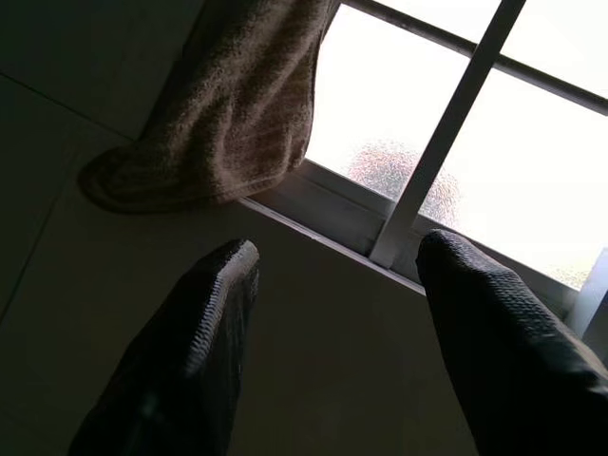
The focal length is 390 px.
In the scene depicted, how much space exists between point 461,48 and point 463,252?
0.334 metres

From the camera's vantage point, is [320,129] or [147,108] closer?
[147,108]

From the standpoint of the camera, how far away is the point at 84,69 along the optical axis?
0.307 metres

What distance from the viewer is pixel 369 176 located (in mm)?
364

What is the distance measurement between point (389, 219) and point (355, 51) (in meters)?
0.167

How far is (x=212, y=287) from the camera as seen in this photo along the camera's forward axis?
2.83 inches

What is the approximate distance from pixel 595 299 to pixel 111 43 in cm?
44.3

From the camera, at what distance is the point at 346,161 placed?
1.205 ft

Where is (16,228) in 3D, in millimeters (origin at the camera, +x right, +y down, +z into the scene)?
(-234, 3, 314)

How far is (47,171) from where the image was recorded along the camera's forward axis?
1.018 ft

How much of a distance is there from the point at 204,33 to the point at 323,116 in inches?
5.04

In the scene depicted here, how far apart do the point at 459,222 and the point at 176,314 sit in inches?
13.32

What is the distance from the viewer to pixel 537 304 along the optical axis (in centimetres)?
6.7

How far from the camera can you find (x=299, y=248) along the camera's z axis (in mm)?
283

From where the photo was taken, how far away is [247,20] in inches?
11.12

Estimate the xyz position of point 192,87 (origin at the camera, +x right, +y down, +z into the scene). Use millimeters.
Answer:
(-76, -94, 265)

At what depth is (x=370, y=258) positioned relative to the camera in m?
0.331

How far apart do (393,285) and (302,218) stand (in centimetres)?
12.0

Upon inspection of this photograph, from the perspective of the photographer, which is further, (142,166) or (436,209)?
(436,209)

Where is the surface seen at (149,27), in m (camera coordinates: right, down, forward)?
(-0.120, -0.155, 0.300)

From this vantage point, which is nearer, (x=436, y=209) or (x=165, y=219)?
(x=165, y=219)
